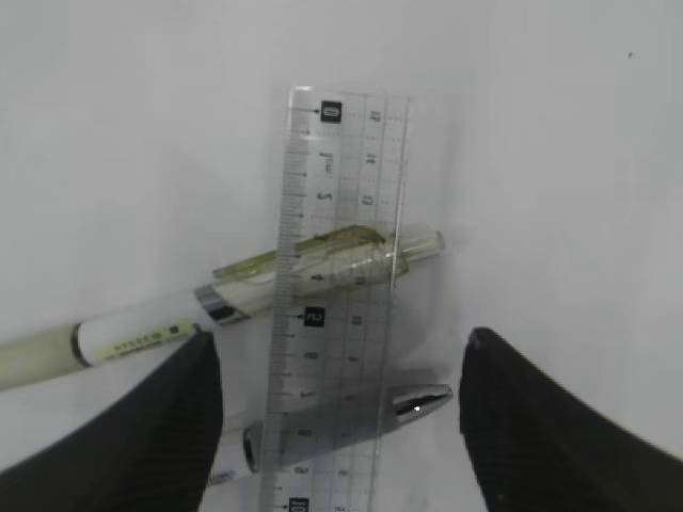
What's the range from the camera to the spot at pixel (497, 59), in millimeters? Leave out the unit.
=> 136
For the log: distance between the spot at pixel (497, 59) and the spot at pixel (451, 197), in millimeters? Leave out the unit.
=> 37
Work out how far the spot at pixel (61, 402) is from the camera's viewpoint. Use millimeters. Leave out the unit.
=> 142
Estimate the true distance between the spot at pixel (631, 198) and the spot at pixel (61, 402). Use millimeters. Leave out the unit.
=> 163
